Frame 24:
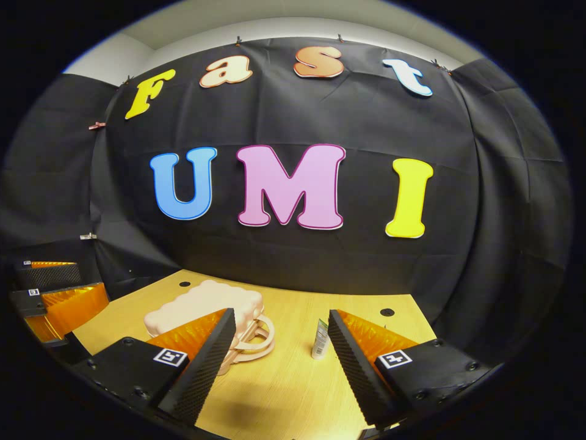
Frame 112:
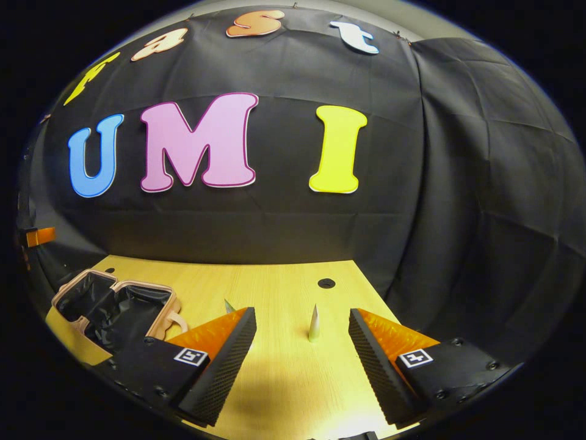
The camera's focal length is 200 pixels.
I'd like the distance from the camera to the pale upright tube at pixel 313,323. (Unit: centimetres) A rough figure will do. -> 33 cm
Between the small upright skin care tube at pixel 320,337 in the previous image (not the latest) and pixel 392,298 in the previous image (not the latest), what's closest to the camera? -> The small upright skin care tube at pixel 320,337 in the previous image (not the latest)
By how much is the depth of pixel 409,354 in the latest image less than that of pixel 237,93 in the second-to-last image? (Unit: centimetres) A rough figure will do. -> 50 cm
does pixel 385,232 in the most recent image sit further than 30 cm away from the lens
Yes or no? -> Yes
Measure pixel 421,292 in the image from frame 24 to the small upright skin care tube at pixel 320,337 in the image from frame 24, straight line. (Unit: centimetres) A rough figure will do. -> 54 cm
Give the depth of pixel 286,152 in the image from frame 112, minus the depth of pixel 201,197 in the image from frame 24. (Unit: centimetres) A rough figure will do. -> -15 cm
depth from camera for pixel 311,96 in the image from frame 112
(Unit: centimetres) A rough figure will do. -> 45 cm
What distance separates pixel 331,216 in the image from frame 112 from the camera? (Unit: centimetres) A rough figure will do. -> 61 cm
